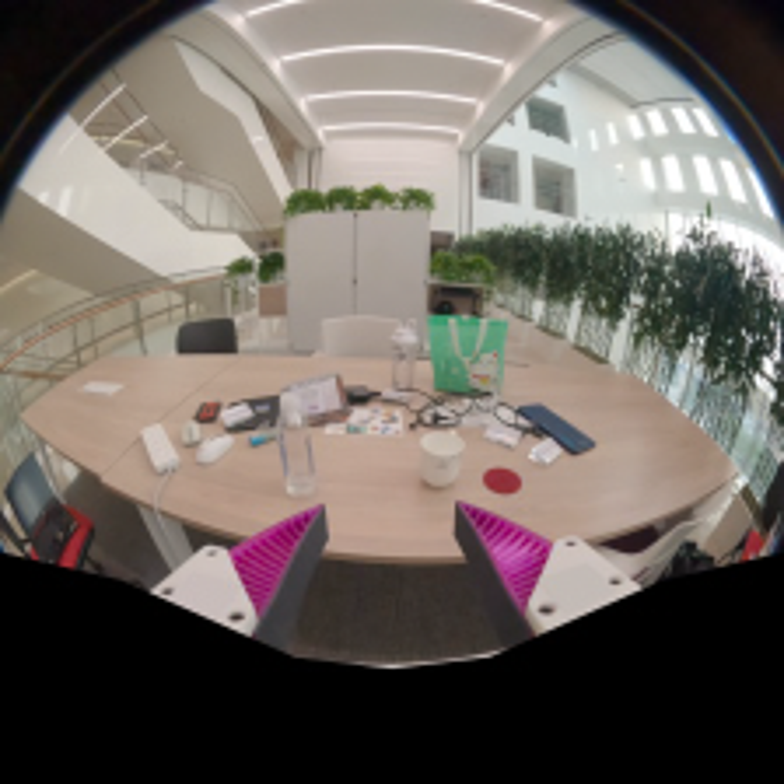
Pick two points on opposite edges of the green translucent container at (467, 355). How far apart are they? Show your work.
True size ≈ 24.0 cm
Edge pixels: (432, 355), (502, 355)
Size in pixels = 502 − 432 = 70 px
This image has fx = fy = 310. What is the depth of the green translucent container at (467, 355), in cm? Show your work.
Depth = focal length × true size / size in pixels = 310 × 24.0 / 70 = 106.3 cm
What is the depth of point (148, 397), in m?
0.92
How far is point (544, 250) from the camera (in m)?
3.53
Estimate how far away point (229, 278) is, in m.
3.15
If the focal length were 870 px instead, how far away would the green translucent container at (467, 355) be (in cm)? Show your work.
Depth = focal length × true size / size in pixels = 870 × 24.0 / 70 = 298.3 cm
